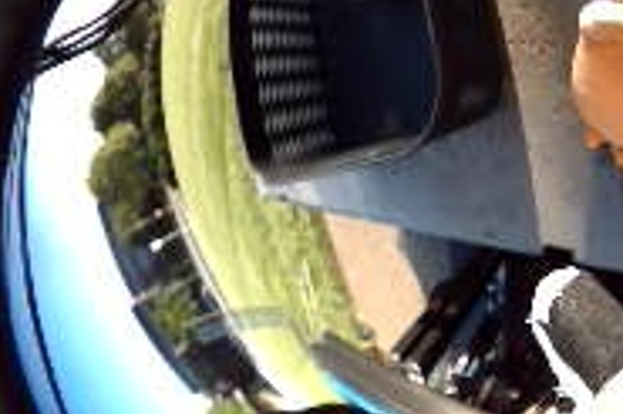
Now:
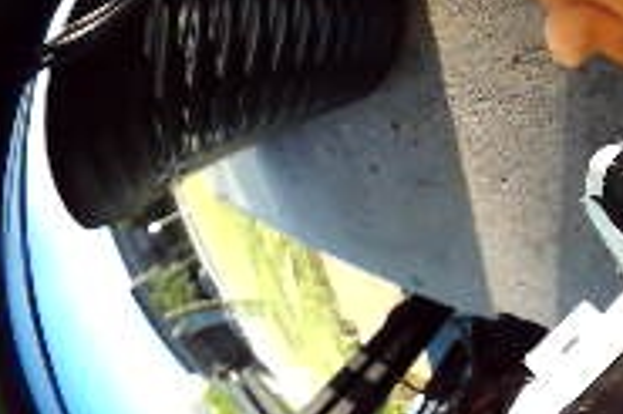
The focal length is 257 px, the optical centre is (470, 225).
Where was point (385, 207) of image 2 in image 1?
[476, 184]
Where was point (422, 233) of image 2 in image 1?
[499, 199]
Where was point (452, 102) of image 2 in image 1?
[526, 127]
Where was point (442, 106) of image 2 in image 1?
[520, 128]
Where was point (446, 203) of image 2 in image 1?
[517, 179]
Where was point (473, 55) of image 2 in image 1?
[538, 105]
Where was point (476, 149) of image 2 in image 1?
[537, 150]
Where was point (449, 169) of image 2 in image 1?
[521, 160]
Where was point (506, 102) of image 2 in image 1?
[553, 128]
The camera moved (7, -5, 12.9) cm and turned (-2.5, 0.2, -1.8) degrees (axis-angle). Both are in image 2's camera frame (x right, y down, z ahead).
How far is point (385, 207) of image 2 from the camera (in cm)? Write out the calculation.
In image 1: (476, 184)
Lens distortion: small
With the camera's turn undone = (476, 184) rotated by (2.5, -0.2, 1.8) degrees = (477, 173)
Shift in x = 477 - 385 = 92 px
Pixels from centre = 477 - 470 = 7 px
Depth = (focal length · move right - pixels from centre · move ahead) / shift = (257 · 7 - 7 · 12.9) / 92 = (1799 - 90.3) / 92 = 1708.7 / 92 = 18.6 cm
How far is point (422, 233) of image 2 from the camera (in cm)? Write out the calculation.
In image 1: (499, 199)
Lens distortion: small
With the camera's turn undone = (499, 199) rotated by (2.5, -0.2, 1.8) degrees = (499, 189)
Shift in x = 499 - 422 = 77 px
Pixels from centre = 499 - 470 = 29 px
Depth = (focal length · move right - pixels from centre · move ahead) / shift = (257 · 7 - 29 · 12.9) / 77 = (1799 - 374.1) / 77 = 1424.9 / 77 = 18.5 cm
